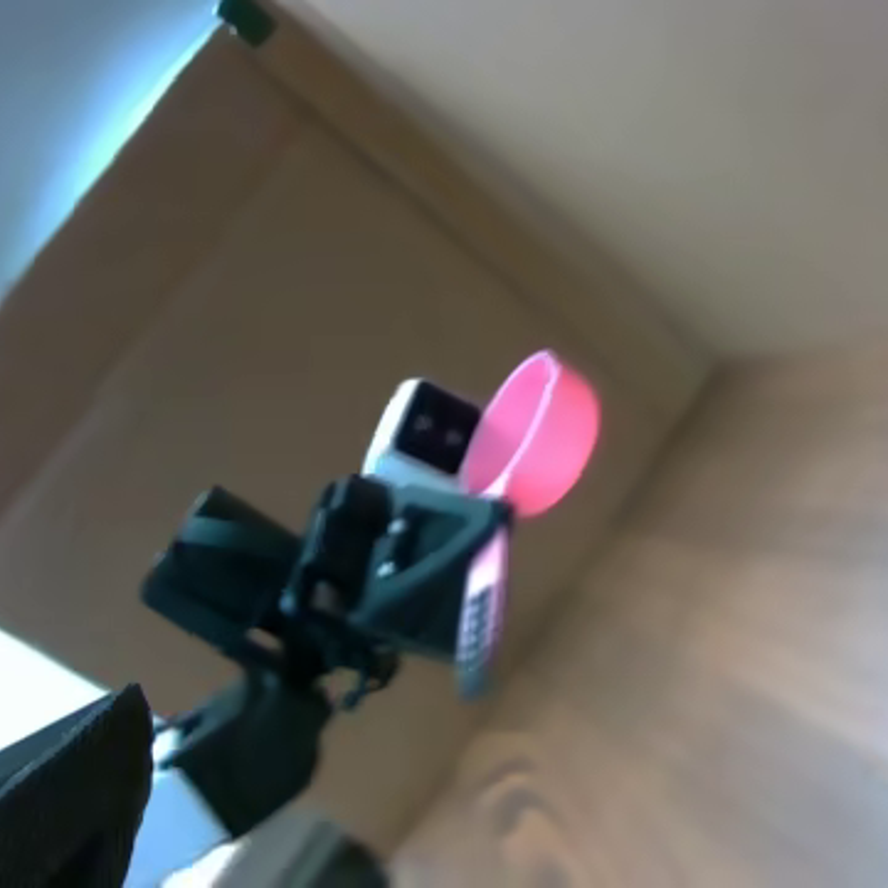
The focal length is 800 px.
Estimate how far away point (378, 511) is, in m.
0.36
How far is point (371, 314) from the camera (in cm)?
98.4
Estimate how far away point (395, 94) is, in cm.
96.6
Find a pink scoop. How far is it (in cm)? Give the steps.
Position in the image: (529, 455)
Edge pixels: (507, 499), (566, 369)
Span in the image = sqrt((566 - 507)^2 + (499 - 369)^2) = 143 px
Physical span ≈ 6.0 cm
Depth = focal length * physical span / span in the image = 800 * 6.0 / 143 = 33.6 cm
